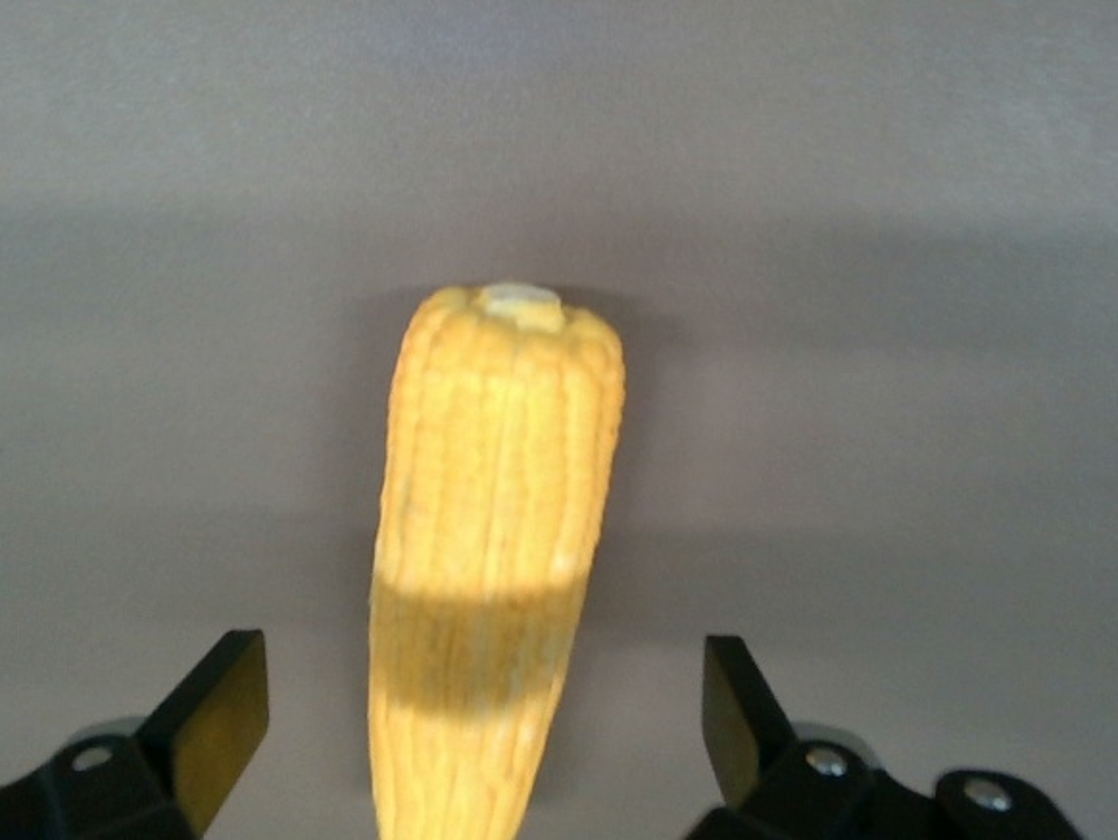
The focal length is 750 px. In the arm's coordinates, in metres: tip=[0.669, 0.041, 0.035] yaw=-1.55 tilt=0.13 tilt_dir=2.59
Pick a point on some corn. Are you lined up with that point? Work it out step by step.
Corn: pixel (508, 387)
Where the gripper would land: (491, 652)
Error right in the image ≈ 0.005 m
Error up in the image ≈ 0.062 m
Image right, in the arm's axes = (cos(yaw), sin(yaw)) = (cos(-1.55), sin(-1.55)) = (0.021, -1.000)
Image up, in the arm's axes = (-sin(yaw), cos(yaw)) = (1.000, 0.021)
Move = error right * image right + error up * image up = 0.005 * (0.021, -1.000) + 0.062 * (1.000, 0.021) = (0.062, -0.004) m
New position = tip + move = (0.669, 0.041) + (0.062, -0.004) = (0.731, 0.037) m
Distance to move = sqrt(0.062^2 + (-0.004)^2) = 0.062 m
Lined up (within 0.02 m)? 0.062 >= 0.02, so no
